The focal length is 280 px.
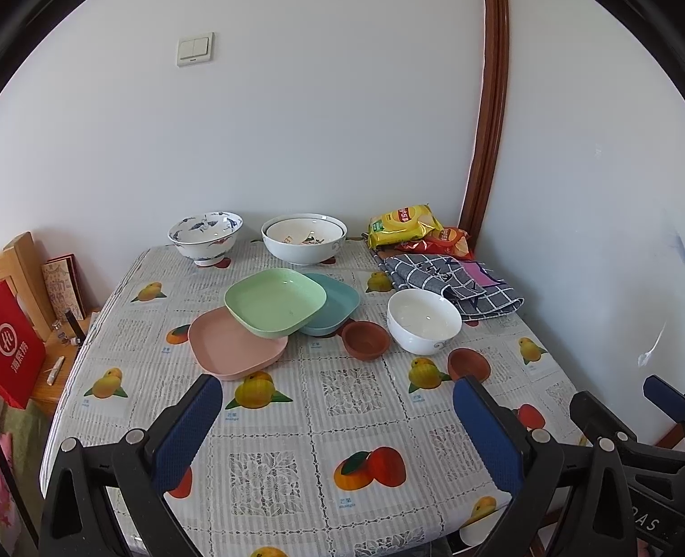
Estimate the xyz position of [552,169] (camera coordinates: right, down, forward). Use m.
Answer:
(0.522, -0.283, 0.506)

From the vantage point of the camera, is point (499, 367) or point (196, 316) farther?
point (196, 316)

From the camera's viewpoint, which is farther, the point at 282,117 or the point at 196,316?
the point at 282,117

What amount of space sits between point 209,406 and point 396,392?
12.22 inches

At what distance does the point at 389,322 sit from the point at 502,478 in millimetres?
347

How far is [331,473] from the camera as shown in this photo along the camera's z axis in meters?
0.252

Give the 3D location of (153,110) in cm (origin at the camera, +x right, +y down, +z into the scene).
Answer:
(-46.9, -43.8, 48.0)

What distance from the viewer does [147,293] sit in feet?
1.566

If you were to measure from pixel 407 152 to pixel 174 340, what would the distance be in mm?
717

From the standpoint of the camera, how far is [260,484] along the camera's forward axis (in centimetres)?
22.8

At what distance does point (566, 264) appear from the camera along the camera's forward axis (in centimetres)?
50.2

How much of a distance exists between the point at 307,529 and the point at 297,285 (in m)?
0.367

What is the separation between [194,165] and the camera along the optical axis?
590 mm

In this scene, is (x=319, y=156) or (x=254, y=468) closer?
(x=254, y=468)

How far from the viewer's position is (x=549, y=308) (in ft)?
1.829

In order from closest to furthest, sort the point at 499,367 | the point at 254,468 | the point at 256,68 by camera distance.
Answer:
the point at 254,468, the point at 499,367, the point at 256,68

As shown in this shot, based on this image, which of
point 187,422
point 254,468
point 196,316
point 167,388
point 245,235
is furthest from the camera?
point 245,235

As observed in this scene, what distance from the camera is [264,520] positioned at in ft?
0.631

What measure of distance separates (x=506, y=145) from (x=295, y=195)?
63.2 centimetres

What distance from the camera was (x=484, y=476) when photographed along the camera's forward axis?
0.245 m

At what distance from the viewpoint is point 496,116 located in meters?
0.627

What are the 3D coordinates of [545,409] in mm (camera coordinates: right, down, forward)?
(332, 203, 322)

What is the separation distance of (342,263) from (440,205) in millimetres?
407
